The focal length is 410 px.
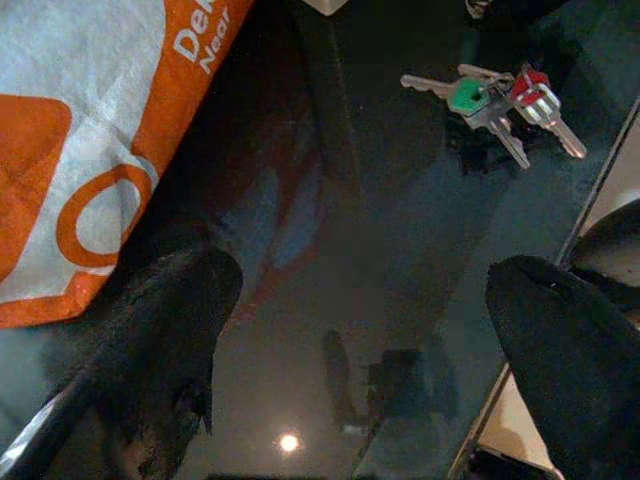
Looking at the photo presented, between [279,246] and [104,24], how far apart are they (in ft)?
0.436

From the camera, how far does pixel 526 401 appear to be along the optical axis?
0.269 ft

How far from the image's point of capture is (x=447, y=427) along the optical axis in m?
0.200

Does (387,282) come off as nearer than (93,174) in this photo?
No

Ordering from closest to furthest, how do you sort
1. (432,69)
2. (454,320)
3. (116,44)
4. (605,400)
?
(605,400), (116,44), (454,320), (432,69)

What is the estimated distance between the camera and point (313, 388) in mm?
215

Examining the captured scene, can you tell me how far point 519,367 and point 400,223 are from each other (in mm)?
146

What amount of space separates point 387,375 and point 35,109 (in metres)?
0.196

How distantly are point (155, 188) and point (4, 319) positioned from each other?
0.105 metres

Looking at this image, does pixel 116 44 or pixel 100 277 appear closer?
pixel 116 44

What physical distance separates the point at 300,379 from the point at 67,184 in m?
0.147

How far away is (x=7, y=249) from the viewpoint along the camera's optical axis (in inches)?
6.74

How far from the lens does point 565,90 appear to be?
0.751 feet

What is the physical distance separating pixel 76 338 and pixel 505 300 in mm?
242

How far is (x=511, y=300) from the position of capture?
0.091 m

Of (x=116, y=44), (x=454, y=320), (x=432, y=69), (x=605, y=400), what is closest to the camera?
(x=605, y=400)

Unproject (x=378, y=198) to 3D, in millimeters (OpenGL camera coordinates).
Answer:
(32, 24, -232)

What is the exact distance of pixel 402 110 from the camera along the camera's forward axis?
0.793ft

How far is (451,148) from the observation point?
0.231 metres

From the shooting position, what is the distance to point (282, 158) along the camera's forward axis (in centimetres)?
24.8

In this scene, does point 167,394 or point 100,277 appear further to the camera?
point 100,277

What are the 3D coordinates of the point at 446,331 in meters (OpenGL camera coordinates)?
(0.064, -0.048, -0.210)

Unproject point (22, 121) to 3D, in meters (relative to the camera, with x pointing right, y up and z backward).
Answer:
(-0.113, 0.045, -0.151)
